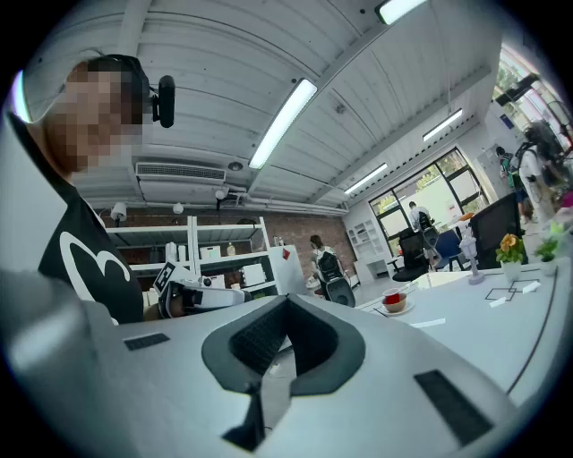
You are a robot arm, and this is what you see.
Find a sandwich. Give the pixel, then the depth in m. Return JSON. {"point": null, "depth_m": null}
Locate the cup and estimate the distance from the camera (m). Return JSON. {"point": [392, 301], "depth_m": 0.45}
